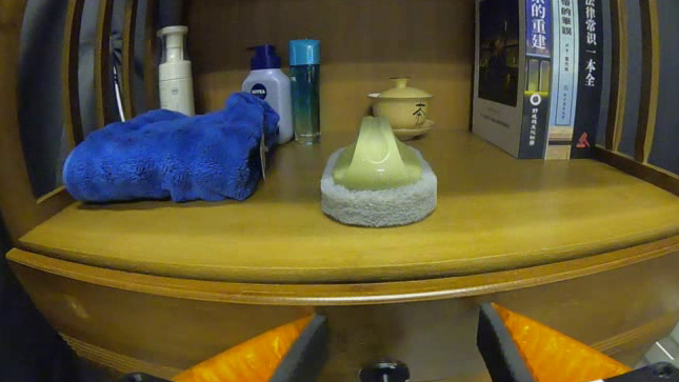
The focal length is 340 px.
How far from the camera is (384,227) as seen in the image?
202 mm

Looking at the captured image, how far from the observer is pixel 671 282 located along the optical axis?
0.145m

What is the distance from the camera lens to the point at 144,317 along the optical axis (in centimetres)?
16.1

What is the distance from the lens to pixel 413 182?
204mm

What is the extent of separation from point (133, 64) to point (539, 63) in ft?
1.485

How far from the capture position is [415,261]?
0.545 ft

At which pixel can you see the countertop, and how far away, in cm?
(516, 219), 19.7 cm

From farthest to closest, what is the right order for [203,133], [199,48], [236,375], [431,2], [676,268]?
[199,48] > [431,2] > [203,133] > [676,268] > [236,375]

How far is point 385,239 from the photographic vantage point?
0.622ft

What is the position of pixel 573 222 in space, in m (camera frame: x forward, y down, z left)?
(0.183, 0.025, -0.147)

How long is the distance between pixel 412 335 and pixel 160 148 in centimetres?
21.6

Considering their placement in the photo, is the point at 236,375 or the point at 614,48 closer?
the point at 236,375

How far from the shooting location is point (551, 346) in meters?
0.092

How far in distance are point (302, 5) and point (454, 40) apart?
22.9 cm

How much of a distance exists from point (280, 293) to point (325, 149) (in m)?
0.265

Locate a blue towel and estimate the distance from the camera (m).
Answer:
(168, 156), 0.226 m

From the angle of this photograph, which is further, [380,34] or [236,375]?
[380,34]

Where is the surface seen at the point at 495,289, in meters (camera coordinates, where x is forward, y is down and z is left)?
(0.141, 0.053, -0.070)

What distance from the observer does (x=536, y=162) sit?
0.309 meters
